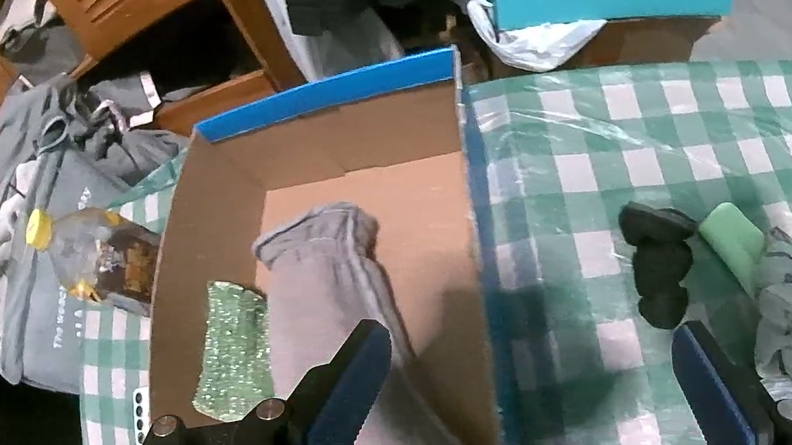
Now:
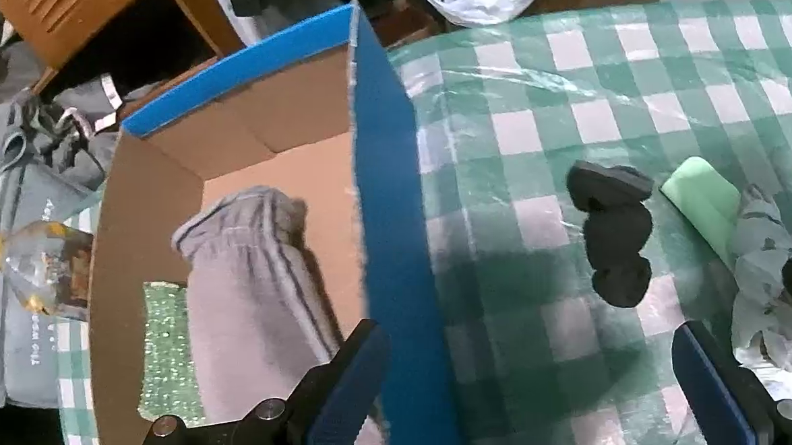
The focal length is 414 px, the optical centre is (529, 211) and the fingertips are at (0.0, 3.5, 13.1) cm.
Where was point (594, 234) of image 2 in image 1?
[642, 265]
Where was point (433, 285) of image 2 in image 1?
[499, 303]
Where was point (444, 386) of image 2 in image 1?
[507, 392]
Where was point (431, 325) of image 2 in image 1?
[497, 338]
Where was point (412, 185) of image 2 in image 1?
[485, 213]
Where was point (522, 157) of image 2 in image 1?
[581, 195]
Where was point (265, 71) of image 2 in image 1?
[358, 96]
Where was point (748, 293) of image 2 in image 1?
[770, 318]
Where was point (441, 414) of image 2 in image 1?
[504, 417]
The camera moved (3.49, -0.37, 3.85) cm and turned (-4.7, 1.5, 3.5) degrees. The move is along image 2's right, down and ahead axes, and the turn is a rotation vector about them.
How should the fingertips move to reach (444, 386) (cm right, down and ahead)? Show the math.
Same point in image 1: (507, 392)
Lens distortion: too large to triangulate
Depth by eye ≈ 20.1 cm
Right of the camera ≈ -4.5 cm
Down from the camera ≈ 9.2 cm
Offset = (right, down, depth) - fingertips = (-4.5, 9.2, 20.1) - (0.0, 3.5, 13.1) = (-4.5, 5.7, 7.0) cm
Is that point where the fingertips would close? no
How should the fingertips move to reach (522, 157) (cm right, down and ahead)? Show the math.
Same point in image 1: (581, 195)
Lens distortion: small
Corrected for the turn = (581, 195) rotated by (4.7, -1.5, -3.5) degrees = (568, 158)
Shift in x = 568 - 522 = 46 px
Pixels from centre = 568 - 529 = 39 px
Depth = (focal length · move right - pixels from centre · move ahead) / shift = (414 · 3.49 - 39 · 3.85) / 46 = (1444.86 - 150.15) / 46 = 1294.71 / 46 = 28.1 cm
Right of the camera = (x - centre x) · depth / focal length = (522 - 529) · 28.1 / 414 = -0.5 cm
Down from the camera = (y - centre y) · depth / focal length = (157 - 211) · 28.1 / 414 = -3.7 cm
Offset = (right, down, depth) - fingertips = (-0.5, -3.7, 28.1) - (0.0, 3.5, 13.1) = (-0.5, -7.2, 15.0) cm
Is that point where the fingertips would close? no
